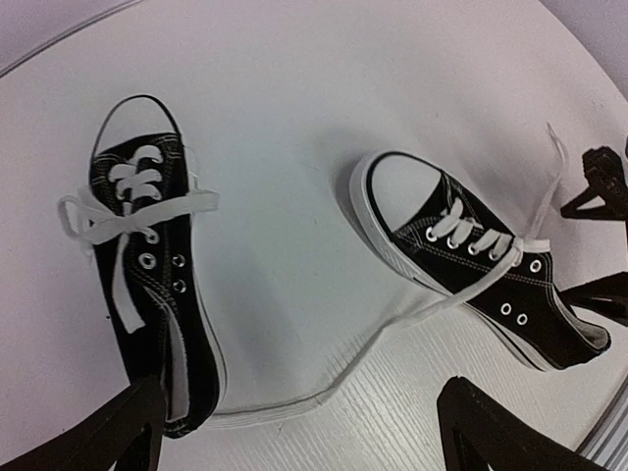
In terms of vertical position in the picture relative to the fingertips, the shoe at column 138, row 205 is further up.
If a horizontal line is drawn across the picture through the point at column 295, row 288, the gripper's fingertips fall below it.
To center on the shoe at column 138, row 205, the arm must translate left.
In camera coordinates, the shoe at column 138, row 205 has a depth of 0.19 m.
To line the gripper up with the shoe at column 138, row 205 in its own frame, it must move 0.02 m up.
